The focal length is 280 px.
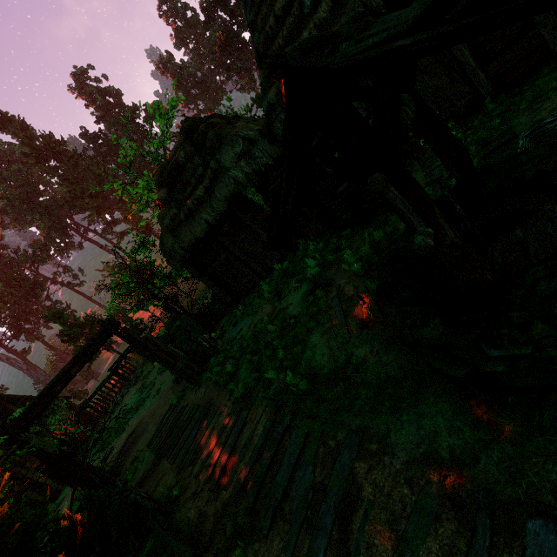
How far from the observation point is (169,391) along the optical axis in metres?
11.9

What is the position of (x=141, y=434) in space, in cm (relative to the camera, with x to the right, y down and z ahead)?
(-532, 606, 1080)

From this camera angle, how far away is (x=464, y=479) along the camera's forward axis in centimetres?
225

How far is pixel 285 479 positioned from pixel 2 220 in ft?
219

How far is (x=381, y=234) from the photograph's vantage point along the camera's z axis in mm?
5531

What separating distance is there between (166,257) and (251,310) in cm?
494

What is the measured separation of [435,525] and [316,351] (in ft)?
9.76

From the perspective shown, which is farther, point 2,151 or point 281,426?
point 2,151

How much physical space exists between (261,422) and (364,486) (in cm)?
254

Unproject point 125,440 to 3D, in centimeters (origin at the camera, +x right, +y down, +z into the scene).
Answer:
(-656, 697, 1195)

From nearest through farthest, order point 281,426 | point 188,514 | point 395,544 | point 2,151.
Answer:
point 395,544
point 281,426
point 188,514
point 2,151

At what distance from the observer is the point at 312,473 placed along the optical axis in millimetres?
3414

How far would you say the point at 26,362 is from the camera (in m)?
39.9

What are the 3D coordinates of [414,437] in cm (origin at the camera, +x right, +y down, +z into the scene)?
(136, 158, 277)

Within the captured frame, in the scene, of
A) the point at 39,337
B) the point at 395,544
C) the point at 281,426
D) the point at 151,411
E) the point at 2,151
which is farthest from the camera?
the point at 2,151

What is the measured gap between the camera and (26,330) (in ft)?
138

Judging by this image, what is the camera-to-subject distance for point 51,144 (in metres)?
42.4

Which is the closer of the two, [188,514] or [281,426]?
[281,426]

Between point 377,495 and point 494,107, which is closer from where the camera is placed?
point 377,495

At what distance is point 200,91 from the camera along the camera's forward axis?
47.7 m

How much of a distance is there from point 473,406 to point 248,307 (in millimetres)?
8881

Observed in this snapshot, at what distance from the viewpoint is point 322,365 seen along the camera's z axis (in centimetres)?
466

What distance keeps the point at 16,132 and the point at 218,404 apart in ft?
189
